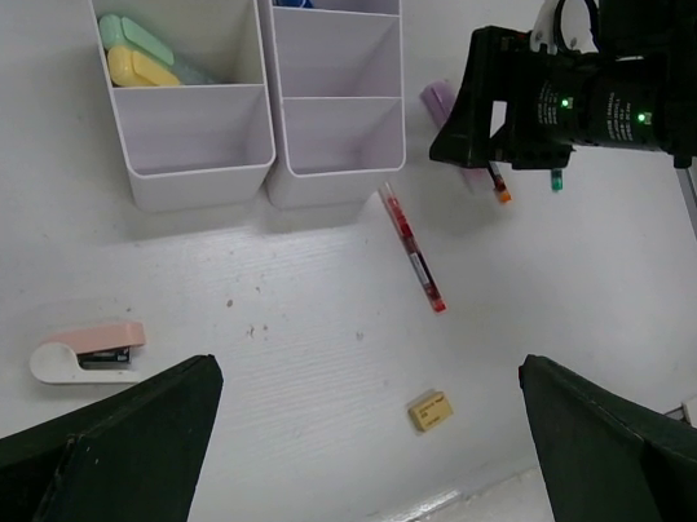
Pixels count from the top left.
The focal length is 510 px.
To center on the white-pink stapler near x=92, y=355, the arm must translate left.
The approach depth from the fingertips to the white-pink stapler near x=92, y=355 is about 0.103m.
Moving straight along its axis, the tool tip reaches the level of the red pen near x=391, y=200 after 0.282m.
